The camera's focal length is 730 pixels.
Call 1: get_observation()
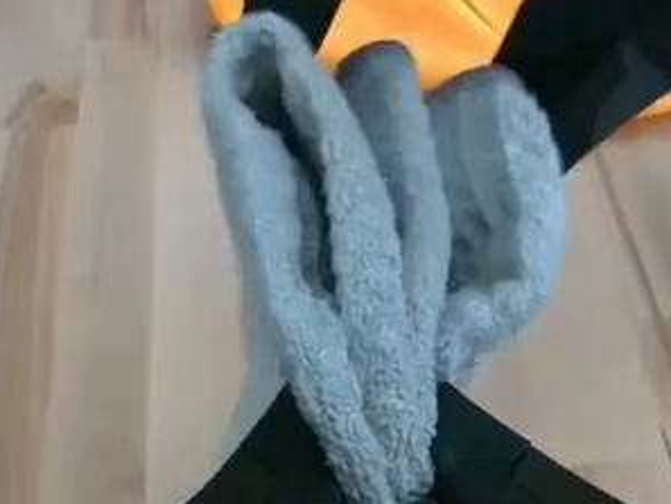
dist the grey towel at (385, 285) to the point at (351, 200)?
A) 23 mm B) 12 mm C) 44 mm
B) 12 mm
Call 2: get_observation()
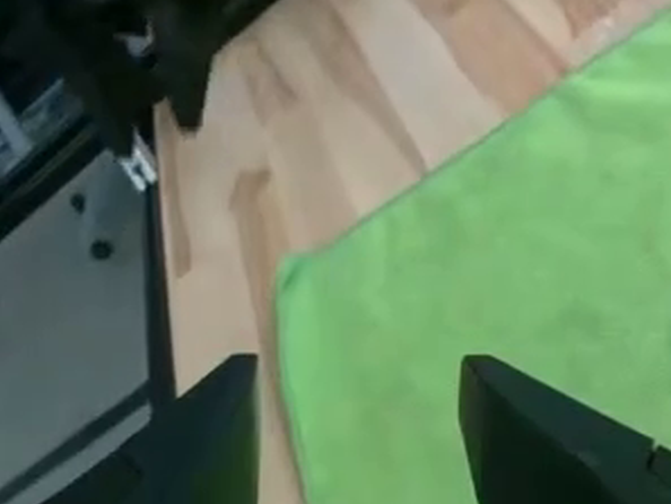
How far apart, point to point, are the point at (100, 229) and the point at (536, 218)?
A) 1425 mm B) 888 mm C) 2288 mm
C) 2288 mm
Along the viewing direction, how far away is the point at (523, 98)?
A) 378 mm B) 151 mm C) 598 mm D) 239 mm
A) 378 mm
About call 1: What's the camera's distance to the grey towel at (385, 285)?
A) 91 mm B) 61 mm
A) 91 mm
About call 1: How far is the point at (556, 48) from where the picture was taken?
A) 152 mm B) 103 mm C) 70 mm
A) 152 mm
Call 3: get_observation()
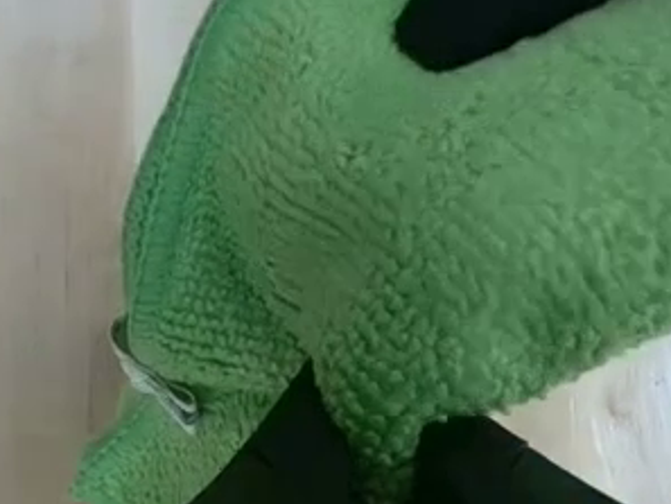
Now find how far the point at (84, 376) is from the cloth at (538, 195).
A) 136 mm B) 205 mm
A) 136 mm
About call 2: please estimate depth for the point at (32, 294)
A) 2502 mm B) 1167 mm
A) 2502 mm
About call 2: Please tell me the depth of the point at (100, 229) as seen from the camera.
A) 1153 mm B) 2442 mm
B) 2442 mm
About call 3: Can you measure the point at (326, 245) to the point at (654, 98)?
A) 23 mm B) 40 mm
B) 40 mm
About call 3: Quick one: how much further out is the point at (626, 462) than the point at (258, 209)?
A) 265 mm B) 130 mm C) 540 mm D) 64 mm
B) 130 mm
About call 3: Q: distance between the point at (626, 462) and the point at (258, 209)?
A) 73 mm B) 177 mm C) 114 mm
B) 177 mm
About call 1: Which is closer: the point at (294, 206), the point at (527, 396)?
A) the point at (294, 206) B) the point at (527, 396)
A) the point at (294, 206)
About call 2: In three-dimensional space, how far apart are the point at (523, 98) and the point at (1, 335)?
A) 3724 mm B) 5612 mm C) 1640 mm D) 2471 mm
D) 2471 mm
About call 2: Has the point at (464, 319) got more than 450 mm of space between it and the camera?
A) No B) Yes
A) No
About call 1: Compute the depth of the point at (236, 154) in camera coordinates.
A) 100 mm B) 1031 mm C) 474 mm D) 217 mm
A) 100 mm
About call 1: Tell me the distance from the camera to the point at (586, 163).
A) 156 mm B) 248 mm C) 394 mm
C) 394 mm
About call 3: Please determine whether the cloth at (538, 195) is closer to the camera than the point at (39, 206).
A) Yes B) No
A) Yes
